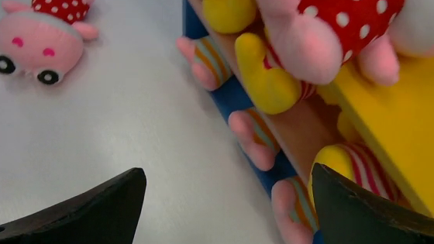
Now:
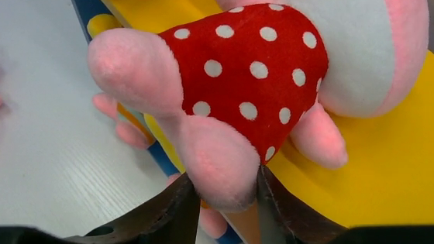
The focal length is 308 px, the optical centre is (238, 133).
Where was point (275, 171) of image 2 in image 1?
[339, 83]
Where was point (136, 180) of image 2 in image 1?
[197, 117]
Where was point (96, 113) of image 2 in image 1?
[171, 57]
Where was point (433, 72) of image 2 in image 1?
out of view
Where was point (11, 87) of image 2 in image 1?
[105, 25]
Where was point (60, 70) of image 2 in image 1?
[145, 17]
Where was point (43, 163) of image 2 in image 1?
[124, 90]
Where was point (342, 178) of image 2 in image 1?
[392, 97]
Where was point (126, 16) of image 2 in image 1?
out of view
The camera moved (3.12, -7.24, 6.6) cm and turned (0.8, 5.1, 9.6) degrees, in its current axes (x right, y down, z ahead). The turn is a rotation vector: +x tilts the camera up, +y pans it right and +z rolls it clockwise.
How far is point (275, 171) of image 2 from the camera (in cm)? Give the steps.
Match in image 1: (339, 83)
Lens distortion: small
Corrected for the turn = (339, 83) rotated by (-0.8, -5.1, -9.6) degrees = (300, 75)
Parallax in y = 75 - 171 = -96 px
Pixels from centre = 75 - 133 = -58 px
Depth = (focal length * move down - pixels from centre * move ahead) / parallax = (308 * (-7.24) - (-58) * 6.6) / (-96) = (-2229.92 - (-382.8)) / (-96) = -1847.12 / (-96) = 19.2 cm
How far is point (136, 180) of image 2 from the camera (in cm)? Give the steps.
Match in image 1: (197, 117)
Lens distortion: small
Corrected for the turn = (197, 117) rotated by (-0.8, -5.1, -9.6) degrees = (167, 131)
Parallax in y = 131 - 180 = -49 px
Pixels from centre = 131 - 133 = -2 px
Depth = (focal length * move down - pixels from centre * move ahead) / parallax = (308 * (-7.24) - (-2) * 6.6) / (-49) = (-2229.92 - (-13.2)) / (-49) = -2216.72 / (-49) = 45.2 cm
